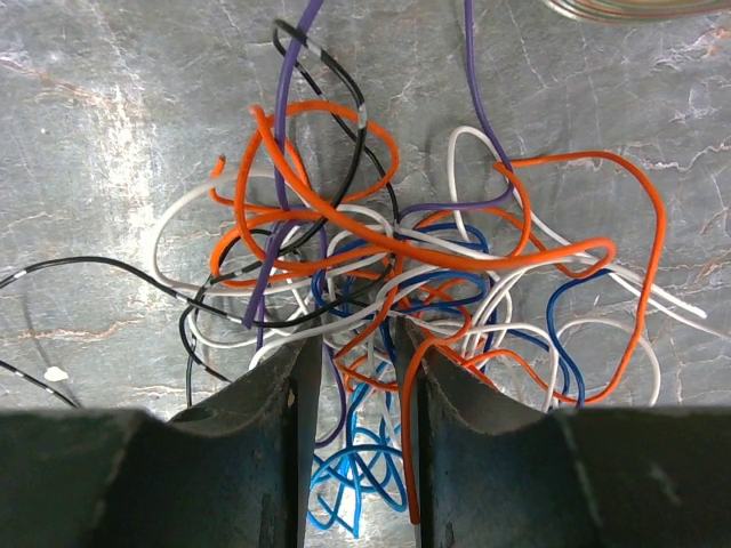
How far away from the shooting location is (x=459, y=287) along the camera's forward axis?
16.0 cm

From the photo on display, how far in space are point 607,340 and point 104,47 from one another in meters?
0.202

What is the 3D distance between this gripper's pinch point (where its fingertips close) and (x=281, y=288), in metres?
0.029

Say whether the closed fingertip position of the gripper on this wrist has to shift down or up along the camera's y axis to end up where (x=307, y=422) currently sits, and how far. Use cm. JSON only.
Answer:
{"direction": "down", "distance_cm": 2.6}

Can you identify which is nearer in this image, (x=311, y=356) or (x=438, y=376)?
(x=438, y=376)

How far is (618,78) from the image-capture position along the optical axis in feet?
0.462

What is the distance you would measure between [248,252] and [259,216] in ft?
0.063

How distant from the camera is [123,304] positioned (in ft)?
0.489

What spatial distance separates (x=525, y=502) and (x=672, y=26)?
6.10 inches

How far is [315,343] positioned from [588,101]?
0.117 m

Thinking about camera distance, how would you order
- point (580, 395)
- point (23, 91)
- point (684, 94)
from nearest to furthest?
1. point (23, 91)
2. point (684, 94)
3. point (580, 395)

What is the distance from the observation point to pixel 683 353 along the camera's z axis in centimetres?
19.1

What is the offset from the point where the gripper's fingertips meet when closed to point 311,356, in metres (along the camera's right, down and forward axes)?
(-0.014, 0.007, -0.012)

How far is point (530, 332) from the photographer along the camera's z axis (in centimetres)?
17.4

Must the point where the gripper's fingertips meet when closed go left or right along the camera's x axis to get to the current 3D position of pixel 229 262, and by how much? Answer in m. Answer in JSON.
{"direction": "left", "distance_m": 0.042}

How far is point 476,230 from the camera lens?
154 mm

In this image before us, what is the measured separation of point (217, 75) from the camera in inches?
4.95

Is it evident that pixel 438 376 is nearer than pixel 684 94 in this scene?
Yes

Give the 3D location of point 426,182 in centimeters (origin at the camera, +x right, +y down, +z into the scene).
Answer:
(2.1, -3.0, 14.6)

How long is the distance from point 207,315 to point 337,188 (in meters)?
0.063

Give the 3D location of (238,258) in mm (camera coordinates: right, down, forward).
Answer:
(-41, -5, 147)

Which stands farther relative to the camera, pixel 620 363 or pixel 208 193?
pixel 620 363

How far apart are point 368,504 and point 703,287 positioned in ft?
0.554

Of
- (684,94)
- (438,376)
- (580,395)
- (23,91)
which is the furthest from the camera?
(580,395)

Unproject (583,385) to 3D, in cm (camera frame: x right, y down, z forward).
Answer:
(9.0, 4.5, 18.2)

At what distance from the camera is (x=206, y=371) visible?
0.163 meters

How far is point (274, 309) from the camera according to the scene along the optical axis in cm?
15.7
